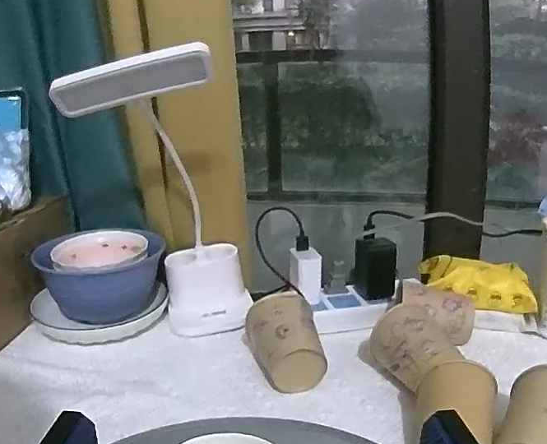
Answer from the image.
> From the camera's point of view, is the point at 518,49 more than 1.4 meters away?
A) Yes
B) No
B
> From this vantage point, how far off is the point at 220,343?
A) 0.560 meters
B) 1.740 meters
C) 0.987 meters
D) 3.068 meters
A
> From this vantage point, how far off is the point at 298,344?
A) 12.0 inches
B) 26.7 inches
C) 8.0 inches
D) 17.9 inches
D
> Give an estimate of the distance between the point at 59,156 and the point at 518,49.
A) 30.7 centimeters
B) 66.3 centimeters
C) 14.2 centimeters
B
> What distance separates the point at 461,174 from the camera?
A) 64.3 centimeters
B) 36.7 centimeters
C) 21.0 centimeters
A
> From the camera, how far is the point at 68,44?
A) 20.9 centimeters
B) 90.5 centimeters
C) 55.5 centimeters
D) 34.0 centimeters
C
